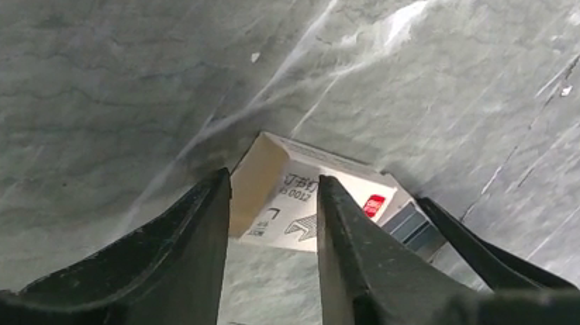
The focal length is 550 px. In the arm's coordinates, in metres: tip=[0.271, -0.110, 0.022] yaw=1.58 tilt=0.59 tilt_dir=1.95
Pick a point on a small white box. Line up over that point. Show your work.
Small white box: at (276, 177)
Spot straight below the gripper: (272, 183)
Offset right in the picture ~ 0.001 m
Offset up in the picture ~ 0.002 m
Picture right, in the arm's axes = (cos(yaw), sin(yaw)) = (cos(1.58), sin(1.58)) = (-0.009, 1.000)
Picture up, in the arm's axes = (-sin(yaw), cos(yaw)) = (-1.000, -0.009)
Move = offset right * picture right + offset up * picture up = 0.001 * (-0.009, 1.000) + 0.002 * (-1.000, -0.009) = (-0.002, 0.001) m
New position = tip + move = (0.271, -0.110) + (-0.002, 0.001) = (0.269, -0.109) m
Length of the move = sqrt((-0.002)**2 + 0.001**2) = 0.002 m
Lined up before moving (within 0.02 m)? 0.002 < 0.02, so yes
